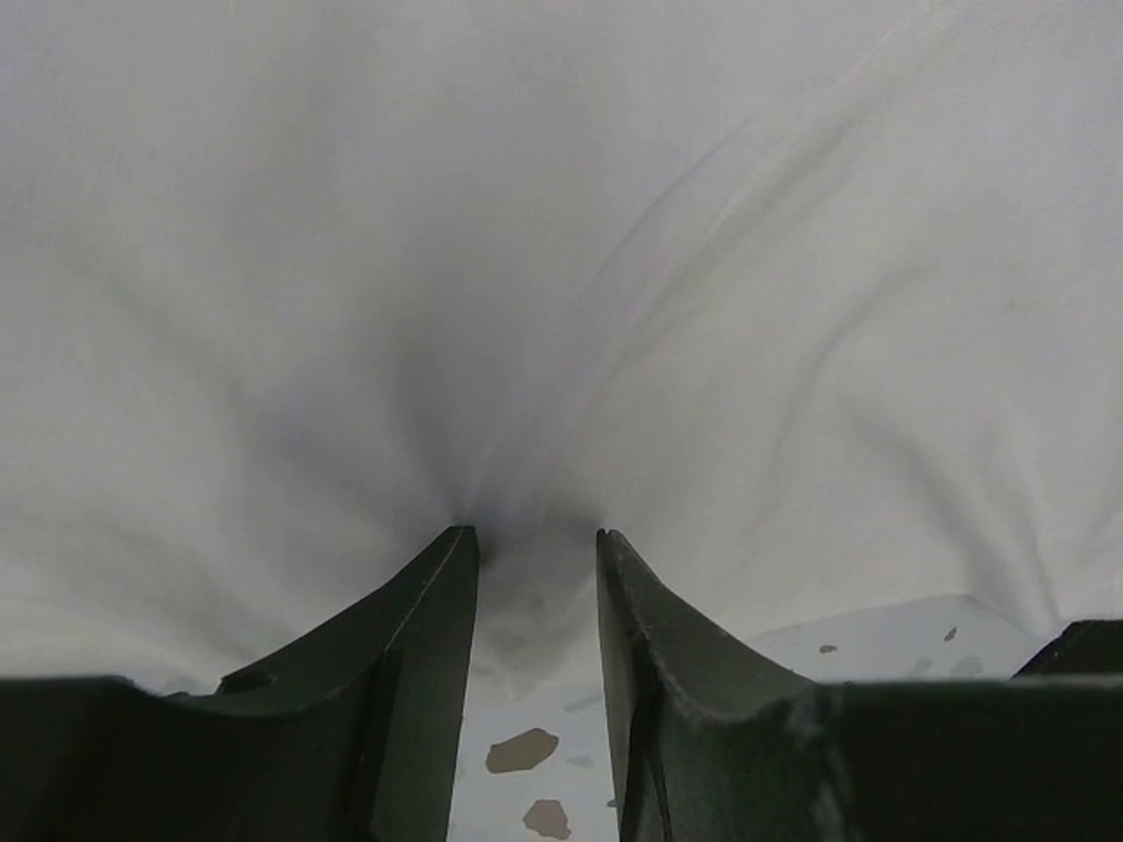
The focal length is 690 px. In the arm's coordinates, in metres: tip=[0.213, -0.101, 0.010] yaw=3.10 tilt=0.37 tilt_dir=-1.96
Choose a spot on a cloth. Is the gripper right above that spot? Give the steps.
Cloth: pixel (743, 285)
Going straight down, the gripper lands at: (533, 527)
Error right in the image ~ 0.043 m
Error up in the image ~ 0.053 m
Image right, in the arm's axes = (cos(yaw), sin(yaw)) = (cos(3.10), sin(3.10)) = (-0.999, 0.042)
Image up, in the arm's axes = (-sin(yaw), cos(yaw)) = (-0.042, -0.999)
Move = error right * image right + error up * image up = 0.043 * (-0.999, 0.042) + 0.053 * (-0.042, -0.999) = (-0.045, -0.051) m
New position = tip + move = (0.213, -0.101) + (-0.045, -0.051) = (0.168, -0.152) m
Length of the move = sqrt((-0.045)**2 + (-0.051)**2) = 0.068 m
Lined up (within 0.02 m)? 0.068 >= 0.02, so no
